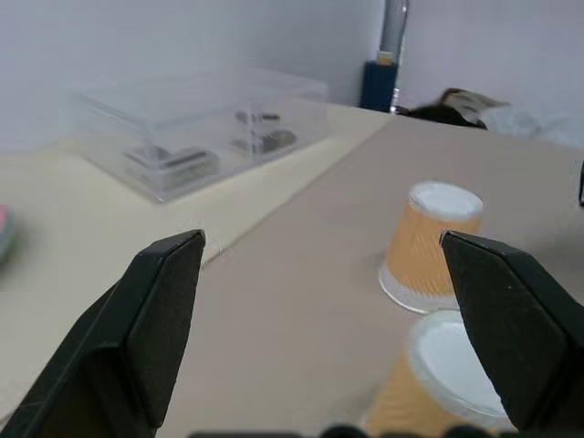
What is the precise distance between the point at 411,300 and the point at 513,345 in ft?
0.694

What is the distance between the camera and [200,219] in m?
0.383

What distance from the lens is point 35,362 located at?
0.745 ft

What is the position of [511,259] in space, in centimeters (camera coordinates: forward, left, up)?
(7.5, -4.6, -0.8)

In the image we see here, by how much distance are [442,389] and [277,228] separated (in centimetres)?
25.6

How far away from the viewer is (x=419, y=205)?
25.1cm

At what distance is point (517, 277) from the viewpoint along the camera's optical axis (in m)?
0.071

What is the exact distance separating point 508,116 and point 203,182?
0.986m

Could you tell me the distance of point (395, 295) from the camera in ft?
0.929

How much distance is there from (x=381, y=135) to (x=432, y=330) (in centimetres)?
55.2

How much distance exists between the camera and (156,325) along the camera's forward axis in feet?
0.223

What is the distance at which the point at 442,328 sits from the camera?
0.156m

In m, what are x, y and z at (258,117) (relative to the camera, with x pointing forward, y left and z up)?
(0.489, 0.046, 0.141)

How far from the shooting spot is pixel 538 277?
0.230 feet

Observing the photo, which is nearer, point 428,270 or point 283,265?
point 428,270

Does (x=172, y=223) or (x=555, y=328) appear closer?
(x=555, y=328)

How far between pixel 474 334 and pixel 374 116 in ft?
2.398

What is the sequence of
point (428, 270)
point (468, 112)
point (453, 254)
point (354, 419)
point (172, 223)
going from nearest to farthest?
point (453, 254)
point (354, 419)
point (428, 270)
point (172, 223)
point (468, 112)

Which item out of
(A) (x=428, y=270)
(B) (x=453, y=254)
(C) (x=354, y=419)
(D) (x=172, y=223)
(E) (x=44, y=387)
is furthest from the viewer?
(D) (x=172, y=223)

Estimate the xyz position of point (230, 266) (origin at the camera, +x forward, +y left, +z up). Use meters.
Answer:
(0.316, 0.055, -0.040)

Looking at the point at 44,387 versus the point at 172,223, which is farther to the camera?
the point at 172,223

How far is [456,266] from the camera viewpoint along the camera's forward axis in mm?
95

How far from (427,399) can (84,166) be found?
1.678 feet
